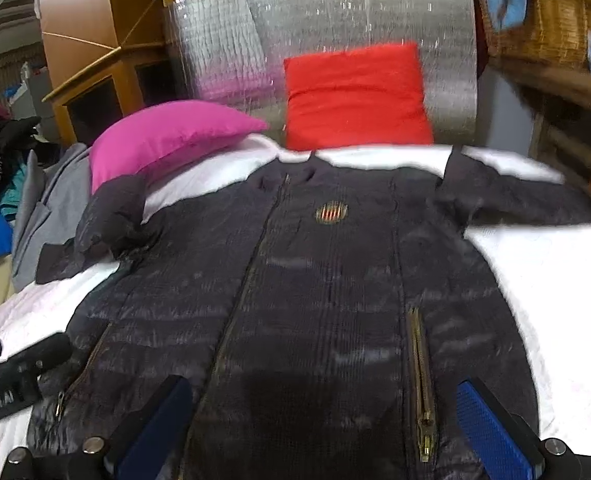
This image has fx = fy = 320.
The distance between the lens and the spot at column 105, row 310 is 0.353 m.
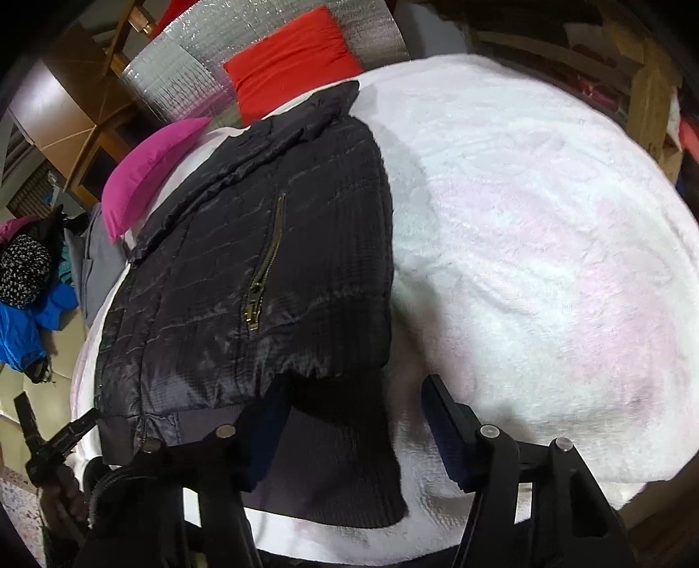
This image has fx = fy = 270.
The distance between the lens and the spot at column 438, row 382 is 0.099 m.
